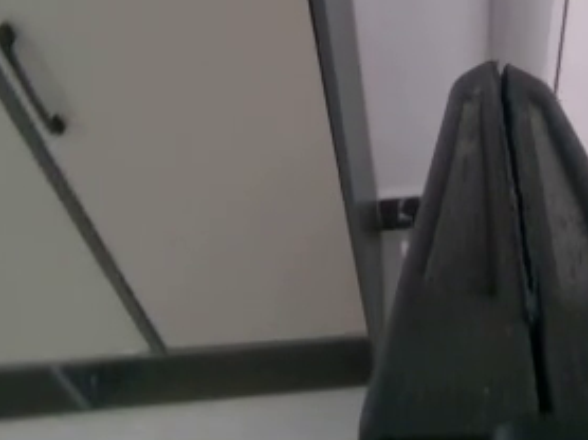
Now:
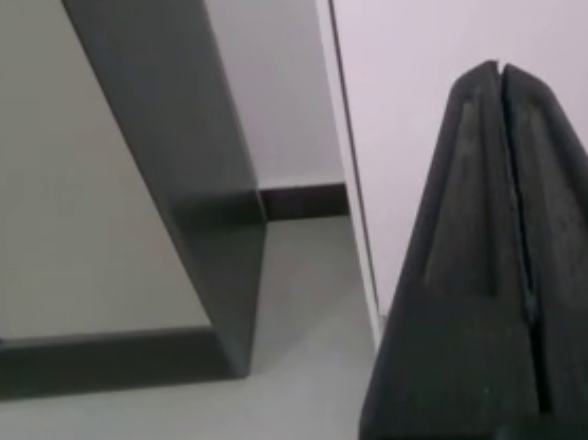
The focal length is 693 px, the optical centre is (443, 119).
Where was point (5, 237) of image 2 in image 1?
[199, 251]
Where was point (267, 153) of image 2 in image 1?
[395, 161]
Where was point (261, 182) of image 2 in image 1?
[381, 192]
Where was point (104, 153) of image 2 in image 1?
[314, 172]
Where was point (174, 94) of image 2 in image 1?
[352, 112]
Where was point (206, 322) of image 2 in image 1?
[363, 330]
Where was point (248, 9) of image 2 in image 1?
[397, 27]
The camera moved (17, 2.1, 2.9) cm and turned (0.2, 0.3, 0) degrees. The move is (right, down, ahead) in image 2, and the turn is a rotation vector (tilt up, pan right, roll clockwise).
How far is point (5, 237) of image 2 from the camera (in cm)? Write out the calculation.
In image 1: (199, 251)
Lens distortion: small
Without the rotation = (199, 251) rotated by (-0.2, -0.3, 0) degrees = (195, 254)
Parallax in x = 195 − 5 = 190 px
Pixels from centre = 195 − 443 = -248 px
Depth = (focal length × move right − pixels from centre × move ahead) / parallax = (693 × 17 − (-248) × 2.9) / 190 = (11781 − (-719.2)) / 190 = 12500.2 / 190 = 65.8 cm
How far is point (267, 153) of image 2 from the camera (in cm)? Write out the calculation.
In image 1: (395, 161)
Lens distortion: small
Without the rotation = (395, 161) rotated by (-0.2, -0.3, 0) degrees = (391, 163)
Parallax in x = 391 − 267 = 124 px
Pixels from centre = 391 − 443 = -52 px
Depth = (focal length × move right − pixels from centre × move ahead) / parallax = (693 × 17 − (-52) × 2.9) / 124 = (11781 − (-150.8)) / 124 = 11931.8 / 124 = 96.2 cm
